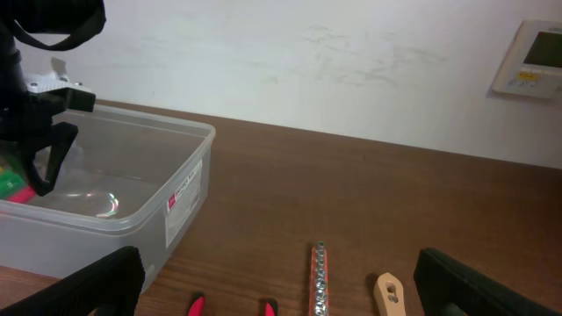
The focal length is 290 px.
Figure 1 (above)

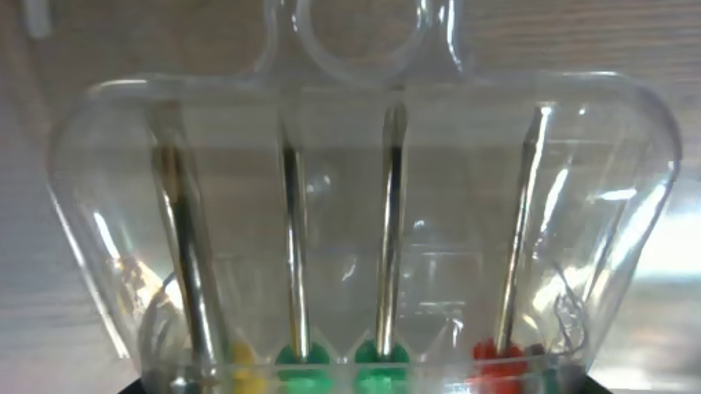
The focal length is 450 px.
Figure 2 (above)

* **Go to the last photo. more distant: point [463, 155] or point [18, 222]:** point [18, 222]
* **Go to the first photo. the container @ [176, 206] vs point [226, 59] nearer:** the container @ [176, 206]
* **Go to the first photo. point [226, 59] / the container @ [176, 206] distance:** 15.6 inches
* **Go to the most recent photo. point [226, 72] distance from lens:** 5.1 inches
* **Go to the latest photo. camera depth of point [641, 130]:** 4.6 inches
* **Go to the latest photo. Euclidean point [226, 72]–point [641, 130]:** 4.5 inches
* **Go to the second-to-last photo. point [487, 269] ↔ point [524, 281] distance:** 1.5 inches
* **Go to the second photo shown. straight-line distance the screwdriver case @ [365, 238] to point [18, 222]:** 5.0 inches
